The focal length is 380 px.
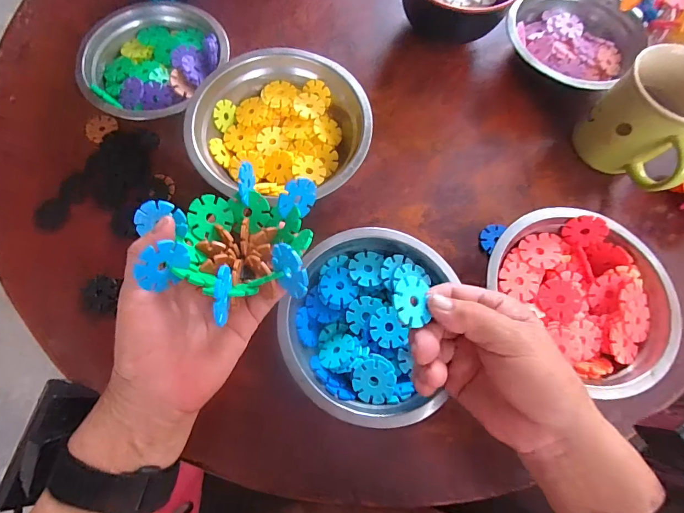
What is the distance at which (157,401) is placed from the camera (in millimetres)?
217

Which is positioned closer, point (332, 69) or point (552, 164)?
point (332, 69)

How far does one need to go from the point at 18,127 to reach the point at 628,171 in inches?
23.43

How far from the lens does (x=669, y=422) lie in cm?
24.0

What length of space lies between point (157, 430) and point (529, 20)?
1.662 ft

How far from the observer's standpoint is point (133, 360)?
213 millimetres

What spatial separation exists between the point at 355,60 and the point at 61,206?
33.8cm

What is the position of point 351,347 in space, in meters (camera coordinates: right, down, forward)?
(0.006, 0.070, 0.302)

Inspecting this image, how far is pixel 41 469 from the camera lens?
0.211 metres

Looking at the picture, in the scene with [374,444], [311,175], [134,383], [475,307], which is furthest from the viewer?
[311,175]

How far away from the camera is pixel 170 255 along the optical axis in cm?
21.1

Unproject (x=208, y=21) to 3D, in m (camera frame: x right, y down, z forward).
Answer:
(-0.136, -0.238, 0.367)

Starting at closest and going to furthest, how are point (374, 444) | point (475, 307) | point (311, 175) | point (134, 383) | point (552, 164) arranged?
1. point (134, 383)
2. point (475, 307)
3. point (374, 444)
4. point (311, 175)
5. point (552, 164)

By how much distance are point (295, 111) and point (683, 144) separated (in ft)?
1.079

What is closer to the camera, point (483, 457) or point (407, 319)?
point (407, 319)

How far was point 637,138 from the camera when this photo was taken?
1.151 feet

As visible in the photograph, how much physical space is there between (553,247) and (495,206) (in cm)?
6.7

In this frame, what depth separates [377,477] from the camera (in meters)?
0.305

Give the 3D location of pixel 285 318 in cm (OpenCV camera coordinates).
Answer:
(-4.5, 4.7, 29.2)

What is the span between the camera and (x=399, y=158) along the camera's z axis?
1.267 ft

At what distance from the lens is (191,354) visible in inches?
9.01
